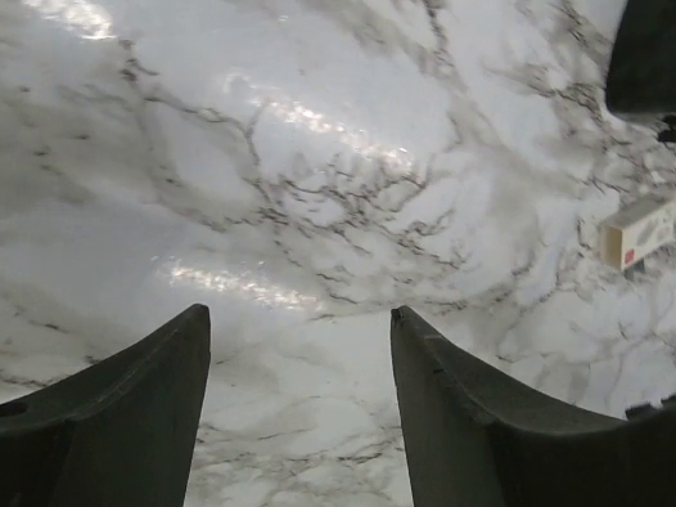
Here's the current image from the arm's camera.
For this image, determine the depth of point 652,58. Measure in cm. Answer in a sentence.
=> Seen from the camera, point 652,58 lies at a depth of 27.0 centimeters.
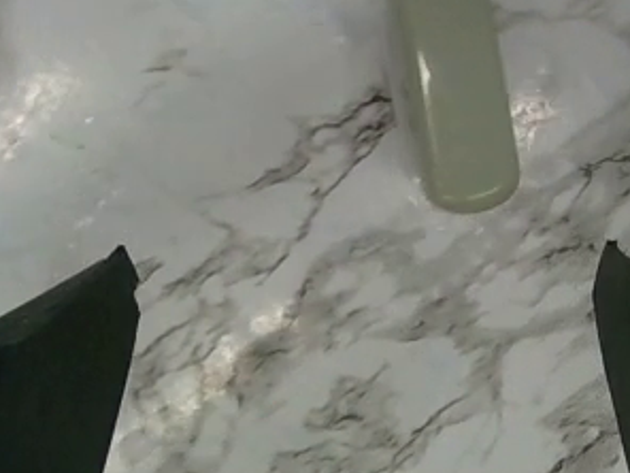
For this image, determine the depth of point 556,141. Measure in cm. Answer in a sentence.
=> Seen from the camera, point 556,141 lies at a depth of 28.8 centimeters.
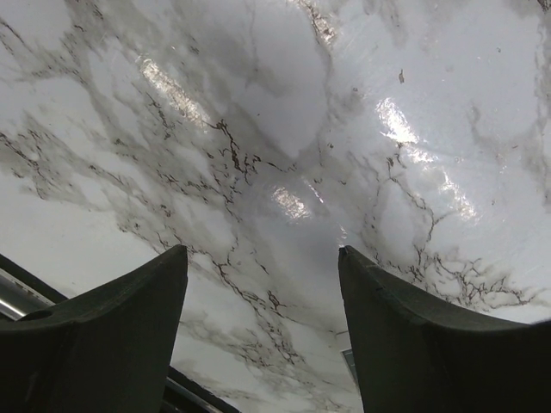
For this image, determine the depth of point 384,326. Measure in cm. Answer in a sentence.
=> Seen from the camera, point 384,326 lies at a depth of 8.6 centimeters.
